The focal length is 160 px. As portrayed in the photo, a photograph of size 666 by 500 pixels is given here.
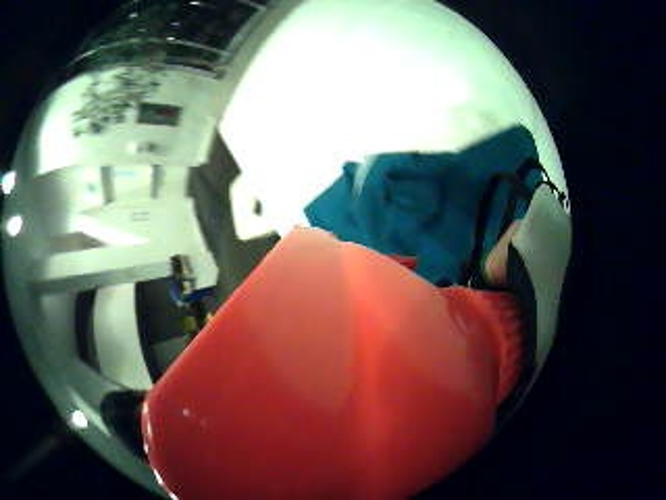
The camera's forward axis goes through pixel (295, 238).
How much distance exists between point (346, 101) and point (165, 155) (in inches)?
123.04

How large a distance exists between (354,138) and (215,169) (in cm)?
247.0

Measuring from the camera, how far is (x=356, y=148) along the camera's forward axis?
0.226 meters

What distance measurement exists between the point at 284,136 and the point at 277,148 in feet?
0.106

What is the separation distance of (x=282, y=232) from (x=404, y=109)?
328mm

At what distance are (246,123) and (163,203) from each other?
323.3cm

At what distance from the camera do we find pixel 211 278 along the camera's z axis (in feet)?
7.961

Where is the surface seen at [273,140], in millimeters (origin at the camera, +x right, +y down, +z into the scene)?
(-53, -239, 352)

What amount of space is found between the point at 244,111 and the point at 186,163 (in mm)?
2853

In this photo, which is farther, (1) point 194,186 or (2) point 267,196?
(1) point 194,186

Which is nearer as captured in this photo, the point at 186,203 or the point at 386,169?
the point at 386,169

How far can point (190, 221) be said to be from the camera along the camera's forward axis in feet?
9.457

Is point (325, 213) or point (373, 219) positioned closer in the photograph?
point (373, 219)

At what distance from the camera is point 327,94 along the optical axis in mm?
241

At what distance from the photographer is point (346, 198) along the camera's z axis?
231 millimetres

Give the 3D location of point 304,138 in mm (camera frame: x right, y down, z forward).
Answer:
(19, -202, 291)

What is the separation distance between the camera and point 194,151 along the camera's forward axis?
7.593ft

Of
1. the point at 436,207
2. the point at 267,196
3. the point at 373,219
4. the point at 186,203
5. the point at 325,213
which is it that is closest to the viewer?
the point at 436,207

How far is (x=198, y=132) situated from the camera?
2077 millimetres

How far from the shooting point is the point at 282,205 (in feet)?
1.162

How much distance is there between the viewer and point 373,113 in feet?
0.645

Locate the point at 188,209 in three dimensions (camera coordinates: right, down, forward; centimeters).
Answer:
(-217.5, -60.5, 287.2)

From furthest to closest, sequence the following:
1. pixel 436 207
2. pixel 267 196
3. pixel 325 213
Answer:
pixel 267 196 → pixel 325 213 → pixel 436 207
